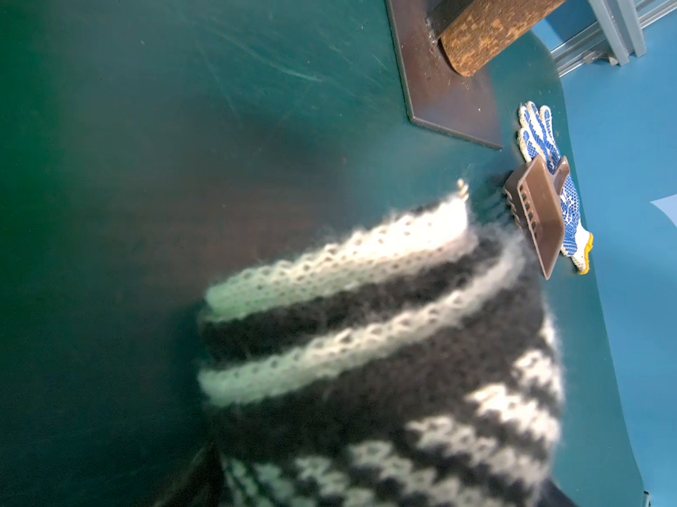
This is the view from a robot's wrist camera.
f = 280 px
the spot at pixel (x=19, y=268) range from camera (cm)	7.5
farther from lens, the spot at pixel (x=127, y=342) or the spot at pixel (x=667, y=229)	spot at pixel (x=667, y=229)
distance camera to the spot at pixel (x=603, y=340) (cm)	38.2
